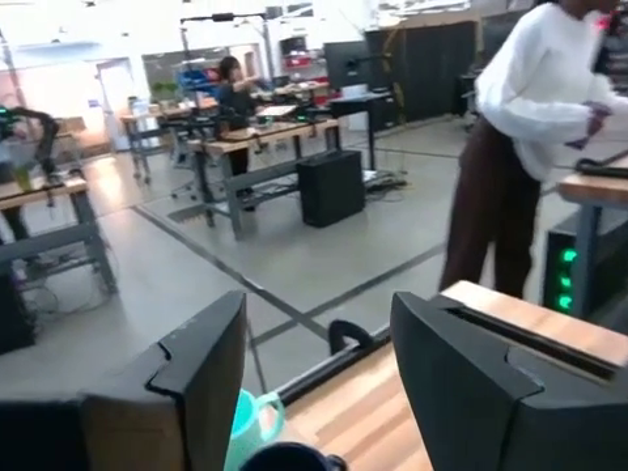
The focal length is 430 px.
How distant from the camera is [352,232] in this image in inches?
145.81

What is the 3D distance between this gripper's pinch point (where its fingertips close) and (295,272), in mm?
2984

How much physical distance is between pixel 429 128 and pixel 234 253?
3444 mm

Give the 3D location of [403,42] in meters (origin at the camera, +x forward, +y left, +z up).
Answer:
(4.806, -0.994, 2.159)

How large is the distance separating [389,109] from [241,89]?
173.6 cm

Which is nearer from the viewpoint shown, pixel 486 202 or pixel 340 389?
pixel 340 389

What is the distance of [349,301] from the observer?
2.629 m

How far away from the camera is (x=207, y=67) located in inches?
161.78

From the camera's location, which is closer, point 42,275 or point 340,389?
point 340,389

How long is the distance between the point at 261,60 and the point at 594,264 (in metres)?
4.395

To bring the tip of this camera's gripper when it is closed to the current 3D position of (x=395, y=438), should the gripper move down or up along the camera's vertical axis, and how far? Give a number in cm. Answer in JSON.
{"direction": "down", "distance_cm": 25.7}

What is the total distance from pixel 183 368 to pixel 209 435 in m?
0.017

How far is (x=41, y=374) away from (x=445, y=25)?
5133mm

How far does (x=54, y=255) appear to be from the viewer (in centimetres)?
323.4

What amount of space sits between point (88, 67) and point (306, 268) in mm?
3578

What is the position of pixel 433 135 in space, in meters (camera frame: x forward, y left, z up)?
(5.695, -1.566, 1.319)

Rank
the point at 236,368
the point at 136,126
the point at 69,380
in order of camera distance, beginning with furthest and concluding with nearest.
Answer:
1. the point at 136,126
2. the point at 69,380
3. the point at 236,368

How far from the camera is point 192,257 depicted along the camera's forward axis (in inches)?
142.76

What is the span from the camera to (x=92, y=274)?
11.490 ft

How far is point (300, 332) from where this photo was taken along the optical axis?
2394 mm

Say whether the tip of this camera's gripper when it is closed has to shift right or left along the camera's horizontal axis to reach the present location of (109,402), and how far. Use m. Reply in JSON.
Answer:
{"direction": "left", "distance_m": 0.023}

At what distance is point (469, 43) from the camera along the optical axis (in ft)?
16.732

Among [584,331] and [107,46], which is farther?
[107,46]

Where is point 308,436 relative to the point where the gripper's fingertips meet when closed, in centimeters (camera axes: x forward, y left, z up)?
(48.6, 1.2, -26.4)

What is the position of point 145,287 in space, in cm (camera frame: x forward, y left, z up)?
(317.5, 129.5, -39.7)

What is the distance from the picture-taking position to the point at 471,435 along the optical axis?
2.76 inches

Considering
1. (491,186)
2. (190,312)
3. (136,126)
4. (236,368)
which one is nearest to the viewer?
(236,368)
